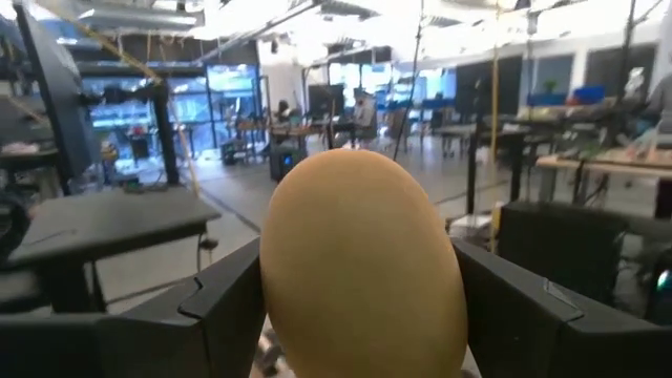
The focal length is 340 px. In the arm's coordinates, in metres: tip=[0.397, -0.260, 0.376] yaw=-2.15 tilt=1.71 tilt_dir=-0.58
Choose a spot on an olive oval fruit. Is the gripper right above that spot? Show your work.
Olive oval fruit: at (362, 263)
Going straight down, the gripper lands at: (365, 248)
Offset right in the image ≈ -0.003 m
Offset up in the image ≈ -0.028 m
Image right, in the arm's axes = (cos(yaw), sin(yaw)) = (cos(-2.15), sin(-2.15)) = (-0.547, -0.837)
Image up, in the arm's axes = (-sin(yaw), cos(yaw)) = (0.837, -0.547)
Move = offset right × image right + offset up × image up = -0.003 × (-0.547, -0.837) + (-0.028) × (0.837, -0.547) = (-0.022, 0.018) m
Goal = tip + move = (0.397, -0.260) + (-0.022, 0.018) = (0.375, -0.242) m
Length of the move = √((-0.022)² + 0.018²) = 0.028 m
Lined up (within 0.02 m)? 0.028 ≥ 0.02, so no
